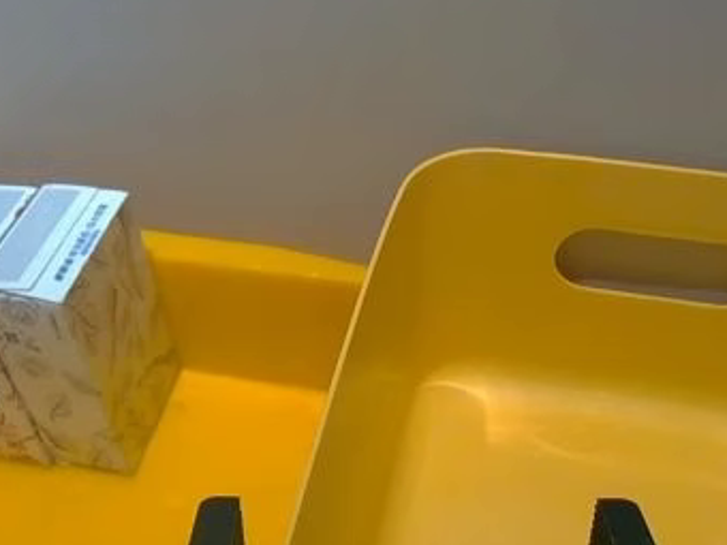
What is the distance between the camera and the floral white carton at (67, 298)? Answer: Approximately 27.4 cm.
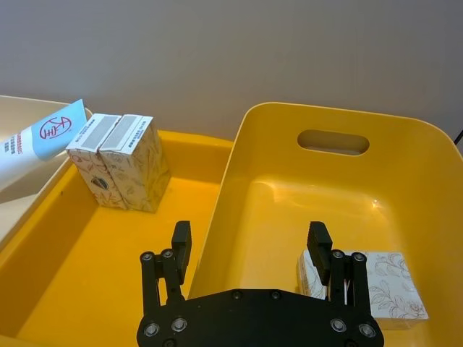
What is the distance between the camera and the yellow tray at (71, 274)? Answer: Approximately 29.5 cm.
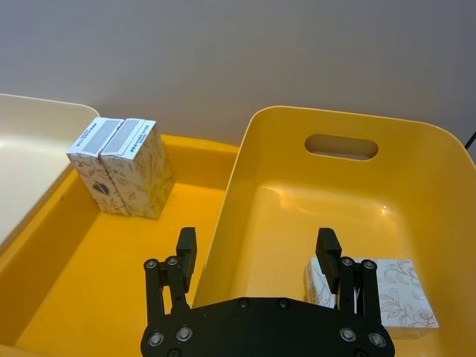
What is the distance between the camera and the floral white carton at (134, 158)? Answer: Approximately 27.4 cm.
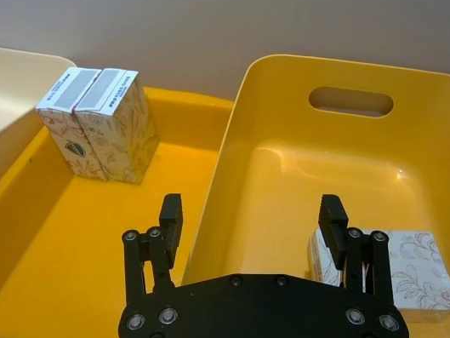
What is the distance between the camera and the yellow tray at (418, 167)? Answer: Approximately 34.6 cm.
